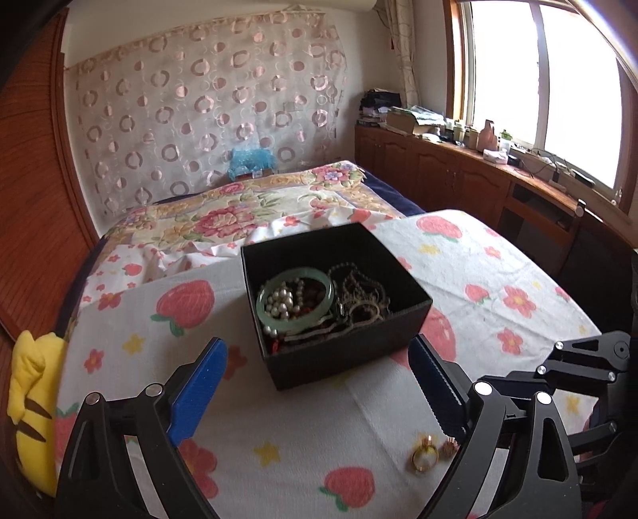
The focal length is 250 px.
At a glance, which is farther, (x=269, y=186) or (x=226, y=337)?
(x=269, y=186)

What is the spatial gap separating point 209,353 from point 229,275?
20.1cm

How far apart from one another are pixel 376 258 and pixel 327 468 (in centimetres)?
18.9

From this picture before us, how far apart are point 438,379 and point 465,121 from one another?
2.15 metres

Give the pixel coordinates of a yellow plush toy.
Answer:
[32,399]

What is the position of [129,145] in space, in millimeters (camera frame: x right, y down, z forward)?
(-1460, -969, 1280)

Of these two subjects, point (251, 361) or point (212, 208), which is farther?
point (212, 208)

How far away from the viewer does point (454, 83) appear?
4.020 feet

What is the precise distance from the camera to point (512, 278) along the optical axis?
26.3 cm

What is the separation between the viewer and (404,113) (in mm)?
1398

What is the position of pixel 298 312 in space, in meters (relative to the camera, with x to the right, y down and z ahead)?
(-0.018, 0.038, 0.223)

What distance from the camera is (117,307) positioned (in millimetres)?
240

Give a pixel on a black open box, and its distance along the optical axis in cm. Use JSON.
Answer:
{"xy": [351, 351], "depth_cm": 16.7}

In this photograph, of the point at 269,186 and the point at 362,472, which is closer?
the point at 362,472

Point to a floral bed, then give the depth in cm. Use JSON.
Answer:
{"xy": [223, 224], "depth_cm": 96.6}

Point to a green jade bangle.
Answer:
(265, 310)

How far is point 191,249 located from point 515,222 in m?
1.73

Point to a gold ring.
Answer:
(425, 459)

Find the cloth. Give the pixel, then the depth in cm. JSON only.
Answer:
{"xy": [279, 439], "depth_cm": 14.4}

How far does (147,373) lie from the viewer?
176 millimetres

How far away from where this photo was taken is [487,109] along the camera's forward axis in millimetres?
1227

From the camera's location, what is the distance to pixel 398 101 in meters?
1.67

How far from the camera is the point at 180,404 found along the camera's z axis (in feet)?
0.21
